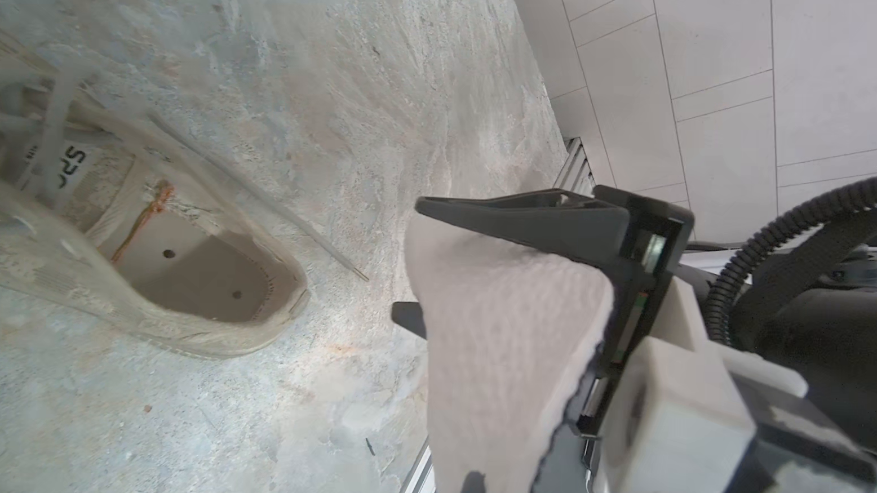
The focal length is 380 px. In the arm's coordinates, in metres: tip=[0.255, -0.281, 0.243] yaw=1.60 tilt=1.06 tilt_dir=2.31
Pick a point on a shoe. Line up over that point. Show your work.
Shoe: pixel (102, 225)
Where the gripper would land: (490, 482)
Offset right in the image ≈ -0.052 m
Offset up in the image ≈ 0.080 m
Image right, in the arm's axes = (cos(yaw), sin(yaw)) = (cos(1.60), sin(1.60)) = (-0.029, 1.000)
Image up, in the arm's axes = (-sin(yaw), cos(yaw)) = (-1.000, -0.029)
Move = offset right * image right + offset up * image up = -0.052 * (-0.029, 1.000) + 0.080 * (-1.000, -0.029) = (-0.078, -0.054) m
Target = tip + move = (0.255, -0.281) + (-0.078, -0.054) = (0.177, -0.335) m
Length of the move = sqrt((-0.078)^2 + (-0.054)^2) = 0.095 m
Already lined up (within 0.02 m)? 0.095 >= 0.02, so no
